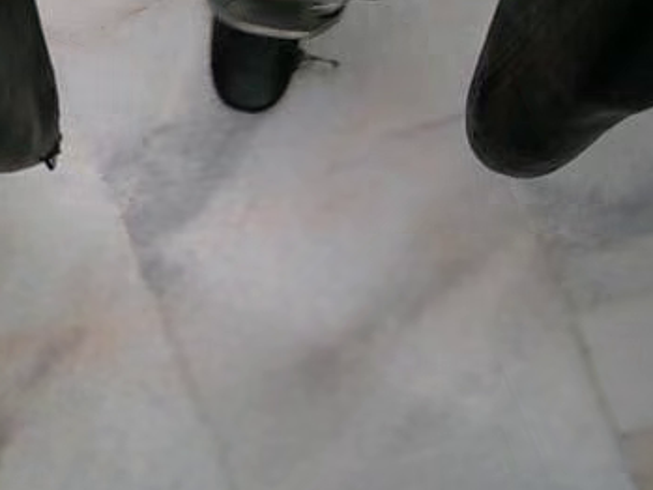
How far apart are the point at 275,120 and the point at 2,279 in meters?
0.254

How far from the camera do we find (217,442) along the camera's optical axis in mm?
617

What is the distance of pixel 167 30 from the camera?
1.917ft

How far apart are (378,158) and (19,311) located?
31.6 cm

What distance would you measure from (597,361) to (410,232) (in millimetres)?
188

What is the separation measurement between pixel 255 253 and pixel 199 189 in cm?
6.8

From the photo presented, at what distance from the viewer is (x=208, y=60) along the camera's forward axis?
59.1cm

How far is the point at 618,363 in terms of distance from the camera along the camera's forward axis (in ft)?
2.137

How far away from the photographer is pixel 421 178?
0.624 metres

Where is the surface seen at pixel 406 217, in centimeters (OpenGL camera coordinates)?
(6.4, 2.3, -62.5)

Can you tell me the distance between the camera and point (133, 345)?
0.604 meters

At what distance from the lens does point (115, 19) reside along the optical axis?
57.7 centimetres

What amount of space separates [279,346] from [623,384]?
11.20 inches

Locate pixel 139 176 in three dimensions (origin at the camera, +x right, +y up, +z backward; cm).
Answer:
(-15.0, 5.5, -59.2)

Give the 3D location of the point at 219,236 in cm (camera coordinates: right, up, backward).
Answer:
(-8.6, 0.7, -60.6)

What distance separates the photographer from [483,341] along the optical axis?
63.8 cm

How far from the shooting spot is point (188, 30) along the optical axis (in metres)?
0.587

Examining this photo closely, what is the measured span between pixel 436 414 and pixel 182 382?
0.686 ft
